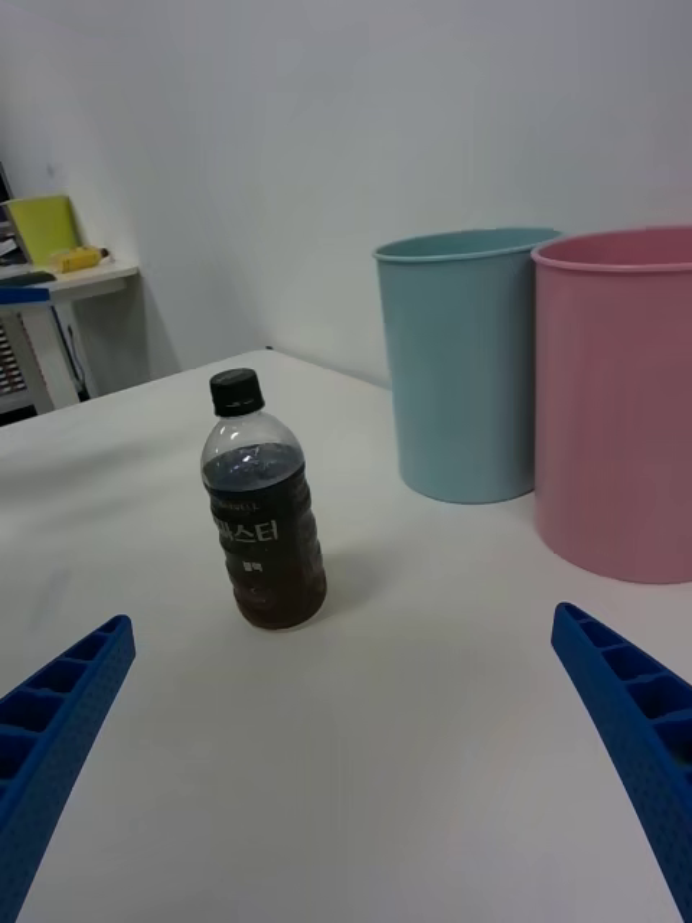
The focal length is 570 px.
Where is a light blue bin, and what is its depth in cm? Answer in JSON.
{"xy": [460, 332], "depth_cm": 44.8}
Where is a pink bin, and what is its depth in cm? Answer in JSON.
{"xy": [613, 354], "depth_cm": 34.1}
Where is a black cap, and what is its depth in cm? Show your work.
Position in the image: (234, 392)
Edges: (212, 399), (259, 386)
Apparent size = √((259 - 212)² + (399 - 386)²) = 49 px
Actual size ≈ 3.0 cm
Depth = focal length · actual size / apparent size = 570 · 3.0 / 49 = 34.9 cm
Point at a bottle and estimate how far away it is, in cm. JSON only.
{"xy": [258, 488], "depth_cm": 35.3}
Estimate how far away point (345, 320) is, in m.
0.857
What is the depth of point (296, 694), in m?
0.355
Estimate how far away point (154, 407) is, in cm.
86.6
